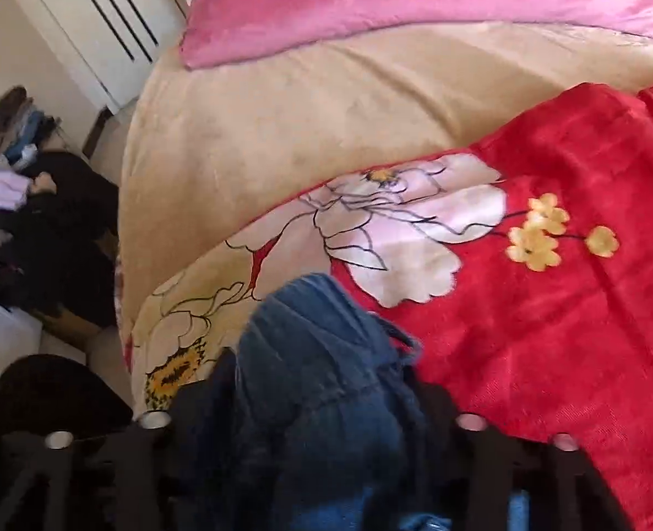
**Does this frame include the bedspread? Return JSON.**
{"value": true}

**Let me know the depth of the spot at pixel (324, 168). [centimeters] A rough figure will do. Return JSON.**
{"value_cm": 22}

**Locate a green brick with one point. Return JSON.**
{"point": null}

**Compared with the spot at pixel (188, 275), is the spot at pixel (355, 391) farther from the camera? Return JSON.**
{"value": false}

